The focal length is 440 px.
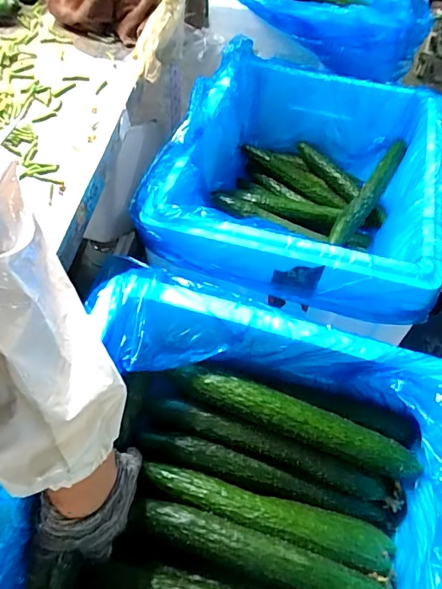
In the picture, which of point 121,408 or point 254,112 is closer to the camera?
point 121,408

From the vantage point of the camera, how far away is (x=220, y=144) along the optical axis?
28.78 inches

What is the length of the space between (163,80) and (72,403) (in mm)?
711

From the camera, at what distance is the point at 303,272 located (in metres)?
0.551

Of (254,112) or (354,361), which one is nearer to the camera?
(354,361)

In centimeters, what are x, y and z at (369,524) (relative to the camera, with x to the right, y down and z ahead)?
(15.6, 24.1, 46.4)

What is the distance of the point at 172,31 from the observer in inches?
27.66

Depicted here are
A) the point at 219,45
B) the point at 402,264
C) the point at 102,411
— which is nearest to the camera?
the point at 102,411

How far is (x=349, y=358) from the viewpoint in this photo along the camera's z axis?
0.416 m

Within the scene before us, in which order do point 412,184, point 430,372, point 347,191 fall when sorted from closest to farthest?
point 430,372 < point 412,184 < point 347,191

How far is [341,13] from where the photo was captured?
75.9 cm

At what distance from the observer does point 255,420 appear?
1.464ft

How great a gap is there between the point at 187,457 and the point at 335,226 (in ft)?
1.373

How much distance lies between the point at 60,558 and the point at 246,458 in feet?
0.630

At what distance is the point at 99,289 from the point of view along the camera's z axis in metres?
0.447

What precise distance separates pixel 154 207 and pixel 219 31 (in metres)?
0.543

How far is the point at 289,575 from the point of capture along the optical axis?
391 mm

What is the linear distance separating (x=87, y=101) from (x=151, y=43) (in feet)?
0.460

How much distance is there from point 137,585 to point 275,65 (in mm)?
807

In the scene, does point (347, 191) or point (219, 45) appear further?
point (219, 45)

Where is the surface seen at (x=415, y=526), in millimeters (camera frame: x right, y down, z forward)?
(181, 216, 411)

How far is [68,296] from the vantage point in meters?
0.307

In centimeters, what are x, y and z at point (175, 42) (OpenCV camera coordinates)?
(-7.9, -43.7, 76.0)
